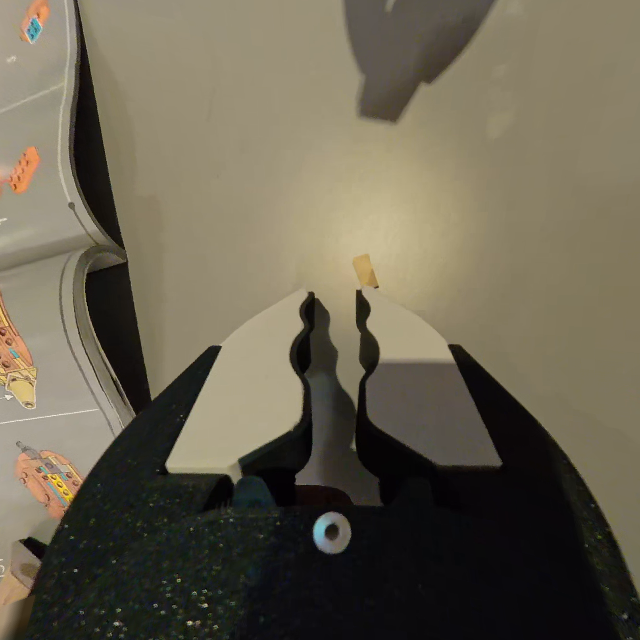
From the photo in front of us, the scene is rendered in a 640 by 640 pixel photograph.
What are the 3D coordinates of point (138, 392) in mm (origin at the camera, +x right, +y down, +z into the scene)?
(-94, 37, 172)

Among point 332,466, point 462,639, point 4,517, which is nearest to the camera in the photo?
point 462,639

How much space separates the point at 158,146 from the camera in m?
0.171

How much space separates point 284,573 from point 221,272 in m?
0.138

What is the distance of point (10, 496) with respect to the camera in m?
0.178

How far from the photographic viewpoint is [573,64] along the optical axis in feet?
0.416

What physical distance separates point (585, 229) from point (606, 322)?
3.9cm

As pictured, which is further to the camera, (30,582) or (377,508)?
(30,582)

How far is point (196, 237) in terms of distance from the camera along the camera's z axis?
6.52 inches

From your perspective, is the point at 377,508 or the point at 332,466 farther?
the point at 332,466

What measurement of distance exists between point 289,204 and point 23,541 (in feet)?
0.737

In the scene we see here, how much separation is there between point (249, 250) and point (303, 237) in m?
0.028

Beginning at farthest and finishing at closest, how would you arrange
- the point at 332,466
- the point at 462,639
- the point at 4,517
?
1. the point at 4,517
2. the point at 332,466
3. the point at 462,639

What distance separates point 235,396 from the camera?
0.080 metres

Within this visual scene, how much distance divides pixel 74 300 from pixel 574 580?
0.584ft

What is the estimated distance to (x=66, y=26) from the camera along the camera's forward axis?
17.9 centimetres

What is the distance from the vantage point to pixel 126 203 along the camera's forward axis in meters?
0.175

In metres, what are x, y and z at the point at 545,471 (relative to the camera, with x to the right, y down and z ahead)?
(0.044, 0.029, 0.060)

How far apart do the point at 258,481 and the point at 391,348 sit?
0.050 m

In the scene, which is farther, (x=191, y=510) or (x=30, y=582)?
(x=30, y=582)

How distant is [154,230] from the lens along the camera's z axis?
0.171 meters

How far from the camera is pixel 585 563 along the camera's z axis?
48 millimetres

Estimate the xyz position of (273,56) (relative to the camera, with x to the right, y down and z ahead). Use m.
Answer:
(-0.023, -0.131, 0.157)
